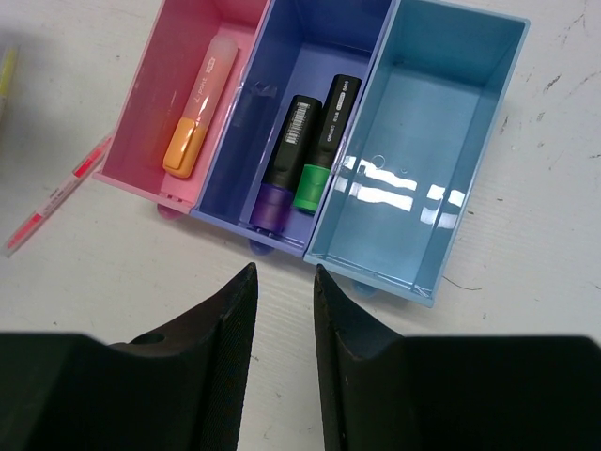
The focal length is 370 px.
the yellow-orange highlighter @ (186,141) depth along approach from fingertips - 15.3cm.
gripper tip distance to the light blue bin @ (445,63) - 20.4cm.
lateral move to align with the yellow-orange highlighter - Left: 8.4cm.
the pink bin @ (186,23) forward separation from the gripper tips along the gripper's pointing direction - 20.4cm.
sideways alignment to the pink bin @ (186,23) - Left: 7.9cm.
